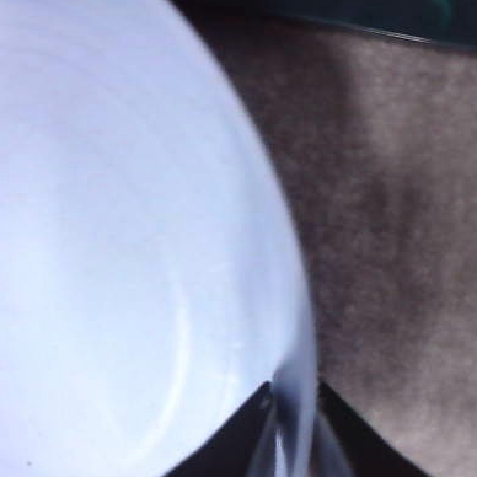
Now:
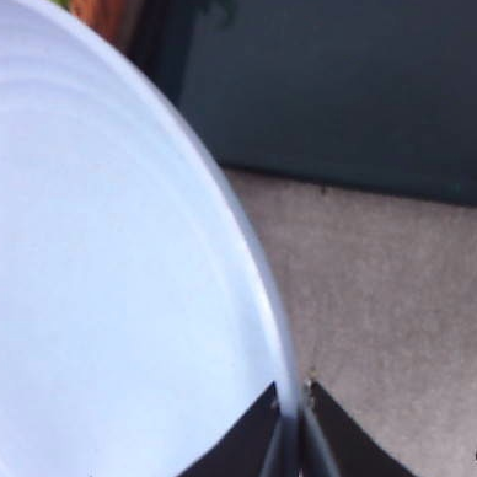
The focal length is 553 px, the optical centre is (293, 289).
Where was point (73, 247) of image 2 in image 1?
out of view
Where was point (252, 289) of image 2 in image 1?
moved
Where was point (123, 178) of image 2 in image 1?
out of view
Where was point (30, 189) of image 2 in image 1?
out of view
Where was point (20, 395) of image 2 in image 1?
out of view
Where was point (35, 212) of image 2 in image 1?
out of view
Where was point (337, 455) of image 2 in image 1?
on the gripper
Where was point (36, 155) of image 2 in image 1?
out of view
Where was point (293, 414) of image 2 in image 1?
on the gripper
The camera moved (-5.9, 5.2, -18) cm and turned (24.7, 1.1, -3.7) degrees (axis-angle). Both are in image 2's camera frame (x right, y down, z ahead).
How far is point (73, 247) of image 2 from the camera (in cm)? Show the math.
In image 1: out of view, so can't triangulate
Depth by eye: about 17.1 cm
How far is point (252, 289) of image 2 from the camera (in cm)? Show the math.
In image 1: it moved, so can't triangulate
Depth by eye: about 11.1 cm
